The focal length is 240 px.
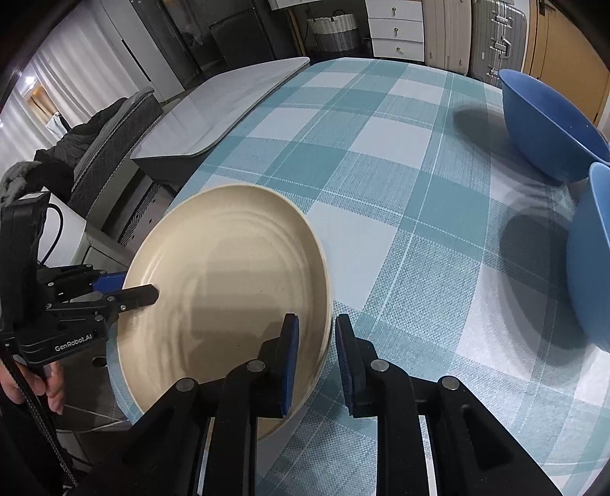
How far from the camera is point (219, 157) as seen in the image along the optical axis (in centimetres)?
26.8

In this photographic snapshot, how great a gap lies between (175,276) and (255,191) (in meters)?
0.103

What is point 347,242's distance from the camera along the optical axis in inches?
7.03

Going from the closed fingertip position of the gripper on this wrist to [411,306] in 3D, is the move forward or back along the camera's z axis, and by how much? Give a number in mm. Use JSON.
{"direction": "forward", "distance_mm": 20}

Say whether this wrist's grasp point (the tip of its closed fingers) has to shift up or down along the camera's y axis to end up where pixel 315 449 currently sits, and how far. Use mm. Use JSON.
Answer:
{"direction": "down", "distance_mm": 89}

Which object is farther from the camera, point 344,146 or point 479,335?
point 344,146

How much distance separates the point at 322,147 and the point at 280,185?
6.5 centimetres

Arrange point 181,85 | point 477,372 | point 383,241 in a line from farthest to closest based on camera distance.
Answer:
point 181,85, point 383,241, point 477,372

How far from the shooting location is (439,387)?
0.063m

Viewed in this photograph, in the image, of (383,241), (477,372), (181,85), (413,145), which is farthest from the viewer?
(181,85)

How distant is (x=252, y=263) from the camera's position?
166 mm

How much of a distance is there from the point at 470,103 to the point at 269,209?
1.087ft

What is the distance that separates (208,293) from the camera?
169mm

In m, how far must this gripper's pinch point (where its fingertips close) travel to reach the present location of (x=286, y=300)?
0.031

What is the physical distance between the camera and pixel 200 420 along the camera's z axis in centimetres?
5.7

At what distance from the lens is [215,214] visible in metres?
0.183

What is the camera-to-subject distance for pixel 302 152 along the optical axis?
23.2 centimetres

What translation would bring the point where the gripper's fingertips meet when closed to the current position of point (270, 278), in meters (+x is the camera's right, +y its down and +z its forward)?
(-0.032, -0.027, 0.028)

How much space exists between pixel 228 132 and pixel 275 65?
45.6 cm

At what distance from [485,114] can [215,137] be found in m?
0.541

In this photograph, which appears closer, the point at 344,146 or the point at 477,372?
the point at 477,372

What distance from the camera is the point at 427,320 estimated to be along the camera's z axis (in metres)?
0.143

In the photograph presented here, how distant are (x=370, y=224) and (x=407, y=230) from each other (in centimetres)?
3.0

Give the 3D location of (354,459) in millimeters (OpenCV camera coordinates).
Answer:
(26, 131, 115)

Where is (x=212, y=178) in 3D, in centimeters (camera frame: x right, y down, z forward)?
(-12.6, -10.4, 25.1)

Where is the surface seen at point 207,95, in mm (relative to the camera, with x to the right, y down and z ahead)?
(-409, -636, 645)

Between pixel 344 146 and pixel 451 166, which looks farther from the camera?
pixel 344 146
